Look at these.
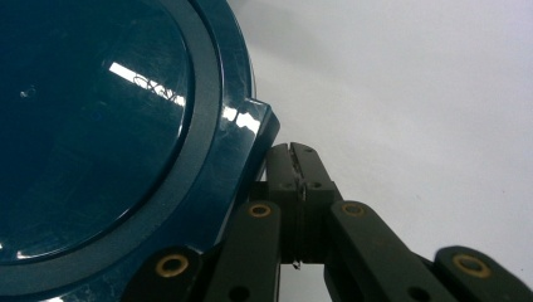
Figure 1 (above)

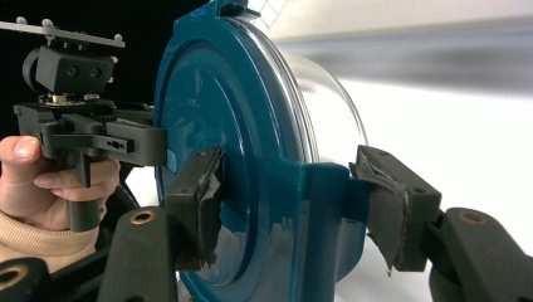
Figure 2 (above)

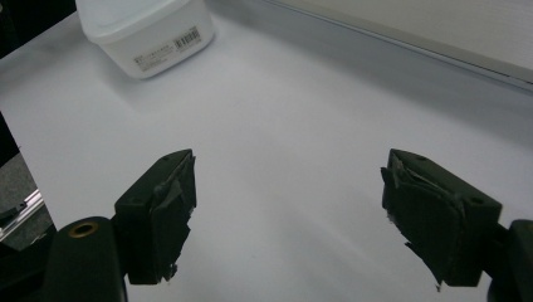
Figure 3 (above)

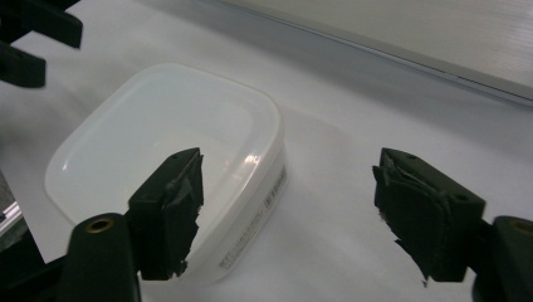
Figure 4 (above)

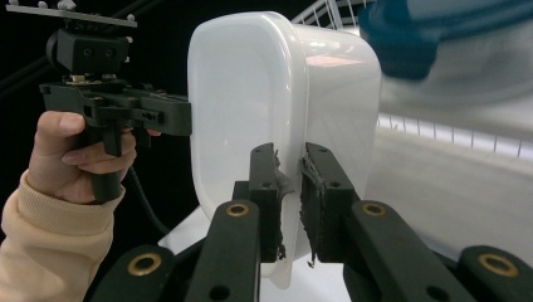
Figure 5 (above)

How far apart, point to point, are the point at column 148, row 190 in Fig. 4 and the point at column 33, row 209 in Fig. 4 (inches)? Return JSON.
{"value_in": 9.2}
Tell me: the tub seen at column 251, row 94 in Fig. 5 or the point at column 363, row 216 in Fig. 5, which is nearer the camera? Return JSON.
{"value": "point at column 363, row 216 in Fig. 5"}
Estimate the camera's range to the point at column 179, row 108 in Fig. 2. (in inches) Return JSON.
{"value_in": 6.1}
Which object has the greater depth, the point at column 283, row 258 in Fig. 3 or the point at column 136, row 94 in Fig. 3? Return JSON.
{"value": "point at column 136, row 94 in Fig. 3"}
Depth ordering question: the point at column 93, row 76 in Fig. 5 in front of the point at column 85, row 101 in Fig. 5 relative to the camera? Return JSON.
{"value": false}
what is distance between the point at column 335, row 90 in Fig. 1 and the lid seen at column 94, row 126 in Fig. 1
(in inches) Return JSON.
{"value_in": 5.1}
